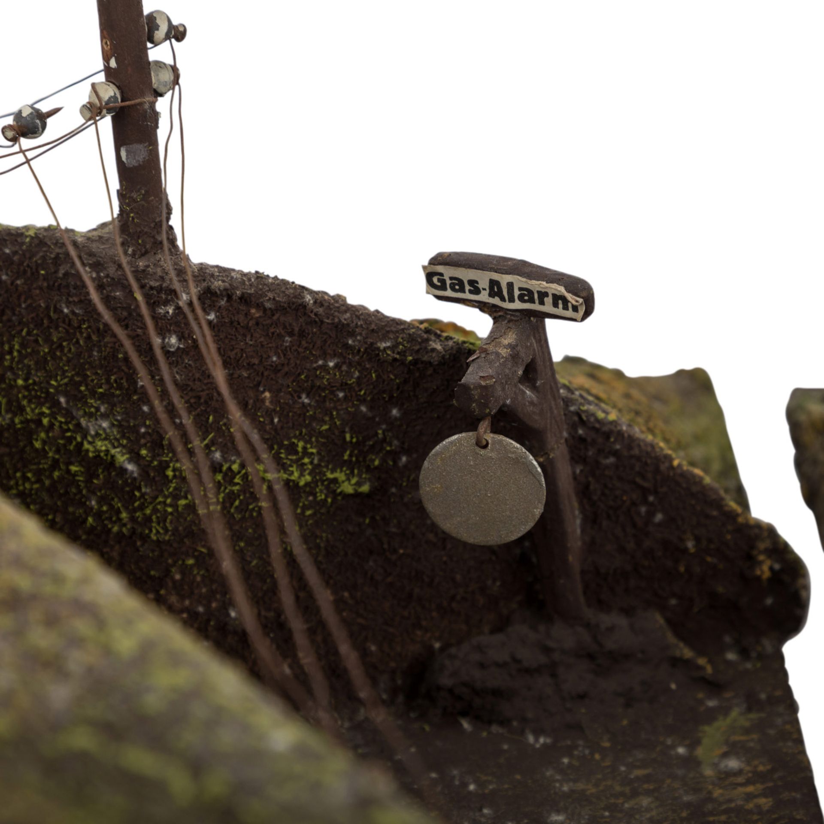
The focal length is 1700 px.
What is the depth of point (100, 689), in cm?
13.9
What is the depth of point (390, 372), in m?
0.235
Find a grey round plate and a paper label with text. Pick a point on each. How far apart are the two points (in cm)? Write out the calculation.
Grey round plate: pixel (482, 489), depth ~ 21.5 cm
Paper label with text: pixel (503, 291), depth ~ 22.0 cm
Difference across the image ~ 2.6 cm
Depth difference = 22.0 - 21.5 = 0.5 cm
Straight-line distance = sqrt(difference across the image**2 + depth difference**2) = sqrt(2.6**2 + 0.5**2) = 2.6 cm
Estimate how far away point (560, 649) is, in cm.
25.5
